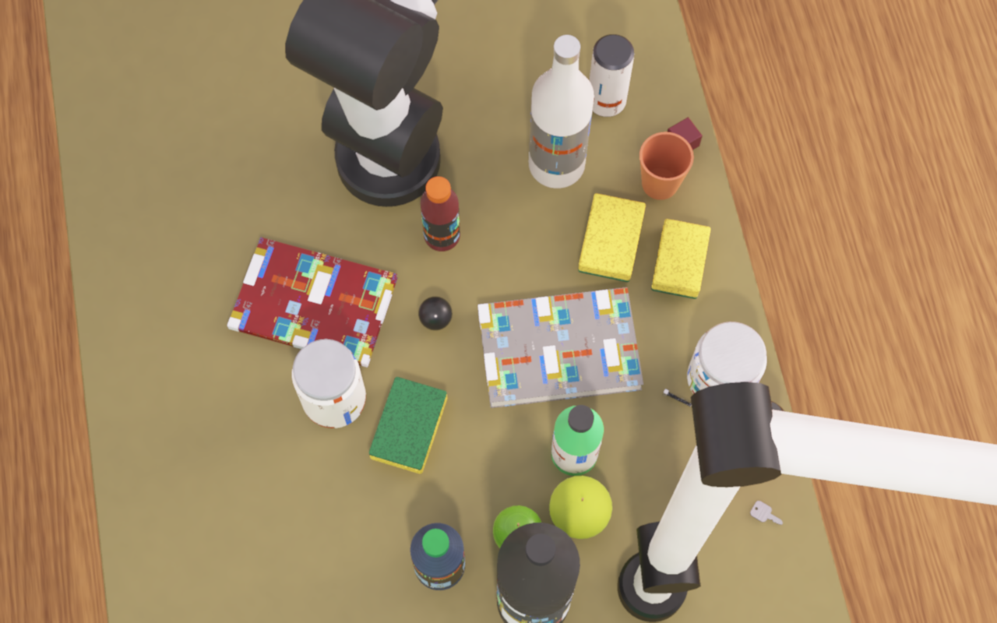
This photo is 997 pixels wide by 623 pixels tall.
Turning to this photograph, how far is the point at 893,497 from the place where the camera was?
2.701 meters

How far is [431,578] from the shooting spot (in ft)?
5.645

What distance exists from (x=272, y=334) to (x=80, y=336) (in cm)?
24.8

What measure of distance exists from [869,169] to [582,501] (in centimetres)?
142.6

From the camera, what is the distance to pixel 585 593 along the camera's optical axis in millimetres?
1793

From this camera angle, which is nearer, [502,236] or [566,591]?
[566,591]

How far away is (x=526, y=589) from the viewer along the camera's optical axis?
1.543 metres

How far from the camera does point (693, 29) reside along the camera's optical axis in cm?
304.4

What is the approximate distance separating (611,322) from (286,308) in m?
0.417

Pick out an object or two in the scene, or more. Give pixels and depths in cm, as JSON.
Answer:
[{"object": "book", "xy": [559, 347], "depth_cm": 187.8}]

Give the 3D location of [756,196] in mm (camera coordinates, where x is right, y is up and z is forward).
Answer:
(506, 225, 2912)

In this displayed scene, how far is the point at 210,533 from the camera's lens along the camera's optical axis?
1.817m

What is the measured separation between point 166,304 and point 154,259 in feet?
0.218

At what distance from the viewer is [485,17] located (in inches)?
81.68

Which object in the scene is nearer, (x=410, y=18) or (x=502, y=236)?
(x=410, y=18)

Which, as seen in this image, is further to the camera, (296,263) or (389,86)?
(296,263)

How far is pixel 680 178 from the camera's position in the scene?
1905mm

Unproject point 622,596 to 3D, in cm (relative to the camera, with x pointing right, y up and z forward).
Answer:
(14.7, -33.8, 176.0)
